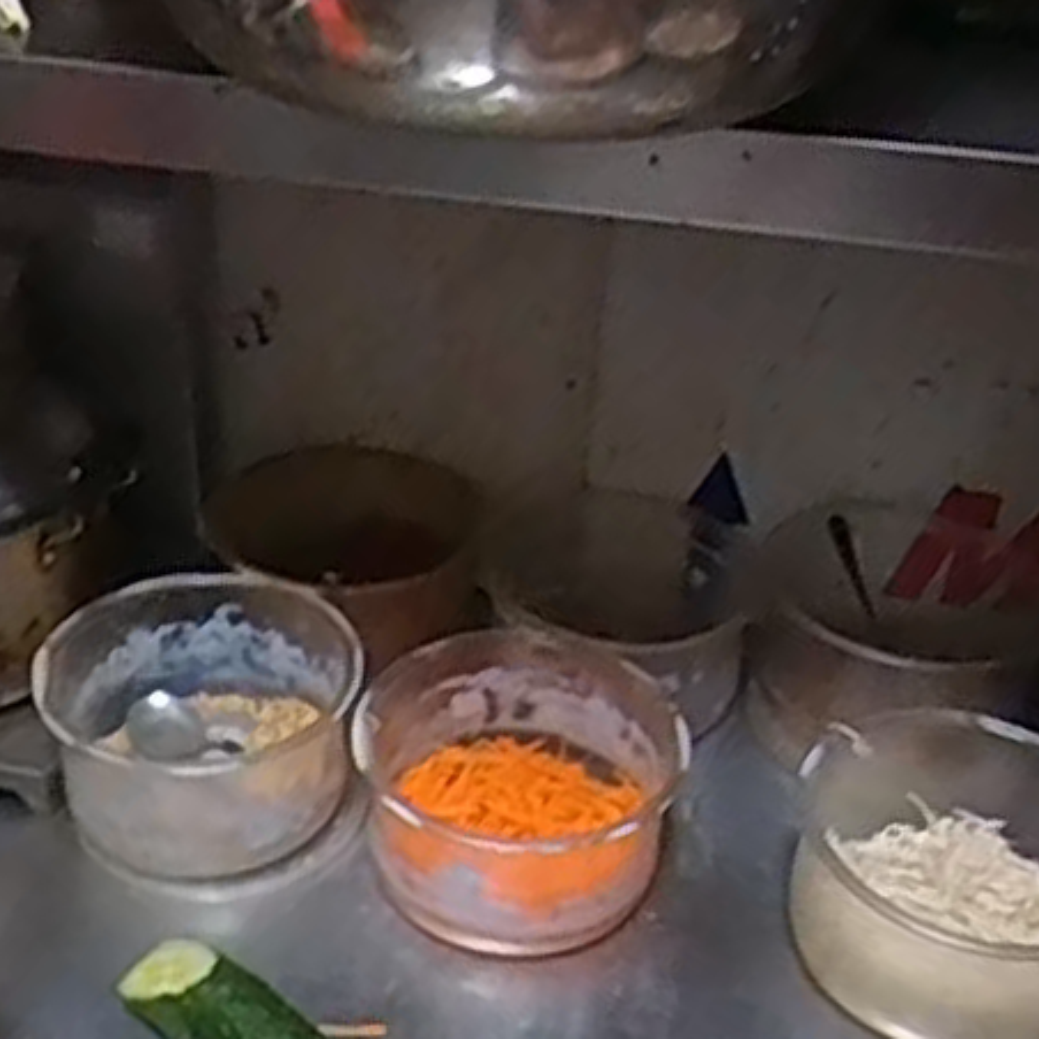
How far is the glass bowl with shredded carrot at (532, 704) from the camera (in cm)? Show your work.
Opposite edges: (350, 750), (692, 750)
True size across the line of sight ≈ 19.1 cm
Apparent size = 692 - 350 = 342 px
Focal length ≈ 1550 px
Distance = focal length * true size / apparent size = 1550 * 19.1 / 342 = 86.6 cm
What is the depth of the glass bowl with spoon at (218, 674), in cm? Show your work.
Opposite edges: (30, 686), (364, 686)
True size across the line of sight ≈ 19.2 cm
Apparent size = 364 - 30 = 334 px
Distance = focal length * true size / apparent size = 1550 * 19.2 / 334 = 89.1 cm
